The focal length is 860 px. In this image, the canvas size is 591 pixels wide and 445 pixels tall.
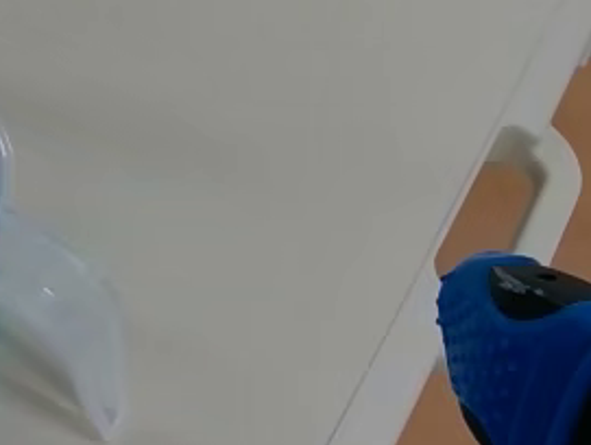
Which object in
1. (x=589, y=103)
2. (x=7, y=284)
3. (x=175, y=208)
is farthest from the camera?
(x=589, y=103)

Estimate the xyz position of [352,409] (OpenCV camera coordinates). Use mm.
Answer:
(21, 72, 331)

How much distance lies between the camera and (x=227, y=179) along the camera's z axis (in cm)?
37.9

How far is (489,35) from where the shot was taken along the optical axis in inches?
18.28

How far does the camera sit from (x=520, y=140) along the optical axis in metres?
0.43

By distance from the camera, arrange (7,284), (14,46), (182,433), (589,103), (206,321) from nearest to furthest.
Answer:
(7,284), (182,433), (206,321), (14,46), (589,103)

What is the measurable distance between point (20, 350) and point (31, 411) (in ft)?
0.08

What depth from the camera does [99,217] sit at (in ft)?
1.16

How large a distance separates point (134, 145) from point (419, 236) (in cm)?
13.2

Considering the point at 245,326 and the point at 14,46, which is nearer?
the point at 245,326

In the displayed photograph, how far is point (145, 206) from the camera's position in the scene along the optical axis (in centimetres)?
36.2

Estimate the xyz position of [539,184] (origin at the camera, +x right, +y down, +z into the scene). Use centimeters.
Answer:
(11.7, -1.8, 43.7)

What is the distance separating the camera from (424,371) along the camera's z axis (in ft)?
1.14

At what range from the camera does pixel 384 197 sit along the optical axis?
0.39 meters

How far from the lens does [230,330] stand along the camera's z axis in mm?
339

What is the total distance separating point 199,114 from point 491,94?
0.484ft

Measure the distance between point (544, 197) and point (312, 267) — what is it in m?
0.13

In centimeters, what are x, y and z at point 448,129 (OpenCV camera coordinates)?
(7.1, -4.4, 42.3)

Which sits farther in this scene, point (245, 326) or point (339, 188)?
point (339, 188)

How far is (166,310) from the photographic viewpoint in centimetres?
33.7

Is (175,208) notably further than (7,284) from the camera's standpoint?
Yes

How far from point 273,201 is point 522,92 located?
14.9cm

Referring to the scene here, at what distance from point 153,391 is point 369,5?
0.24m
